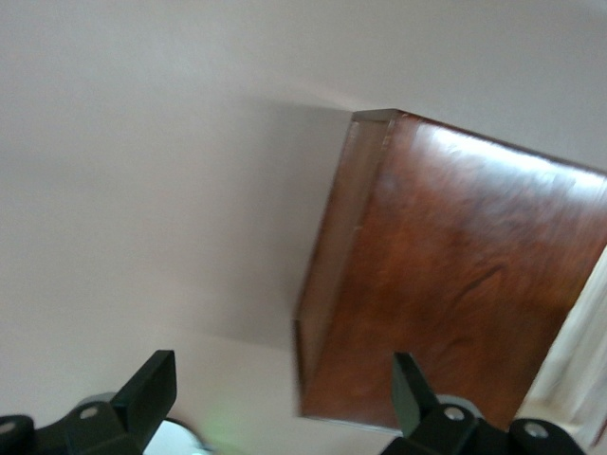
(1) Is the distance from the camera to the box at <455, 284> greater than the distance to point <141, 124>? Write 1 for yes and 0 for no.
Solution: 0
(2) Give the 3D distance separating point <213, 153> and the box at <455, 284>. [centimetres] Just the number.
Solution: 36.9
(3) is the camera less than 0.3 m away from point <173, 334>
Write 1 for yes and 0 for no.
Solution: 0
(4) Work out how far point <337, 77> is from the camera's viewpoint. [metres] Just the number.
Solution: 0.512
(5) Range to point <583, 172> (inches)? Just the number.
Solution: 13.8
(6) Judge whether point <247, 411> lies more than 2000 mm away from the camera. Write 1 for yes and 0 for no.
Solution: 0
